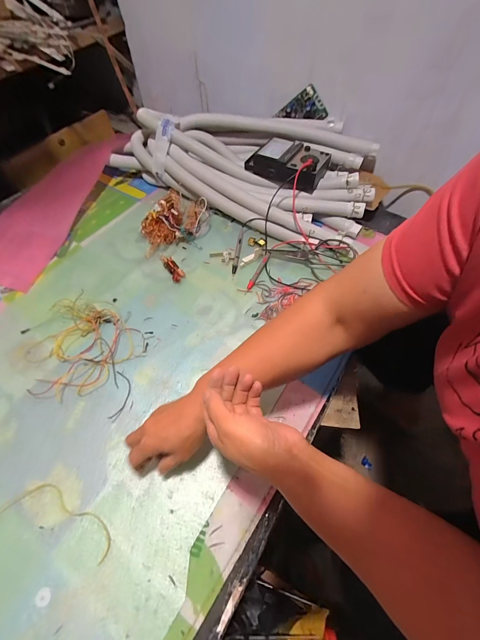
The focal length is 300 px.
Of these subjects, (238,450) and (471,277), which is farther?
(238,450)

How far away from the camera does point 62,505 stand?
42.1 cm

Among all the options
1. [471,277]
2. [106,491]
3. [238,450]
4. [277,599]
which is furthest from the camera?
[277,599]

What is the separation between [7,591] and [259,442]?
40.5 centimetres

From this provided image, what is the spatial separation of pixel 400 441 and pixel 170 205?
0.777 m

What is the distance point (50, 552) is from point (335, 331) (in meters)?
0.474

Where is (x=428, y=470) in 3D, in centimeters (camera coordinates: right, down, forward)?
(43.7, 35.0, 69.8)

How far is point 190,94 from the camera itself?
89.1 cm

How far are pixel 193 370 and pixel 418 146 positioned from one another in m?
0.780

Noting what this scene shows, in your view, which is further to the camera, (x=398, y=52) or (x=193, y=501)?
(x=398, y=52)

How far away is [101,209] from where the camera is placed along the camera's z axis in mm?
750

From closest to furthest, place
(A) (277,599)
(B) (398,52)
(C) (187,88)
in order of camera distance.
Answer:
(A) (277,599) → (B) (398,52) → (C) (187,88)

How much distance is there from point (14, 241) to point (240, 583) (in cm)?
80.5

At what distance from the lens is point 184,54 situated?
761mm

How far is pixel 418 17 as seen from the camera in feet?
1.832

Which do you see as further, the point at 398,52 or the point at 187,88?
the point at 187,88

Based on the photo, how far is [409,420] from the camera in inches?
28.43

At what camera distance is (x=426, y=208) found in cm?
25.9

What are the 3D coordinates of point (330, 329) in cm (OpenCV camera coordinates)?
(10.5, 1.2, 34.9)

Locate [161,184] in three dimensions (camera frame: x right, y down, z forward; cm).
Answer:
(-21.1, -36.1, 79.7)

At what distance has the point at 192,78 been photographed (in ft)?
2.732

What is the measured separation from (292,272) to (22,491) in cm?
60.7

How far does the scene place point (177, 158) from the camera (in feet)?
2.420
